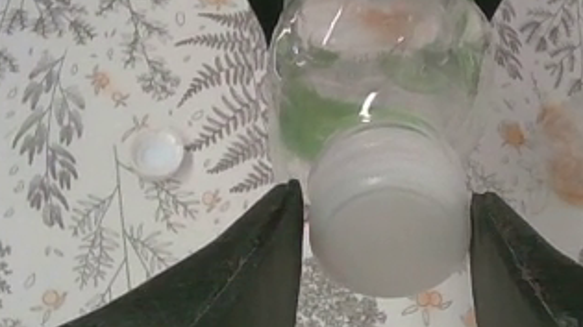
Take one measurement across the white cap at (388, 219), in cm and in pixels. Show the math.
Physical size ≈ 3.5 cm
Opposite edges: (388, 126), (388, 296)
Size in the image = 296 − 126 = 170 px
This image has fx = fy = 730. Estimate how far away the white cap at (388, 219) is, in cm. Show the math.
Distance from the camera = focal length × physical size ÷ size in the image = 730 × 3.5 ÷ 170 = 15.0 cm
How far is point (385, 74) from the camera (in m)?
0.167
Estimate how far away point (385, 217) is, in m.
0.141
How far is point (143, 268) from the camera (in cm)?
40.6
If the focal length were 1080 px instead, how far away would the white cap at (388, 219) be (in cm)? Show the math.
Distance from the camera = focal length × physical size ÷ size in the image = 1080 × 3.5 ÷ 170 = 22.2 cm
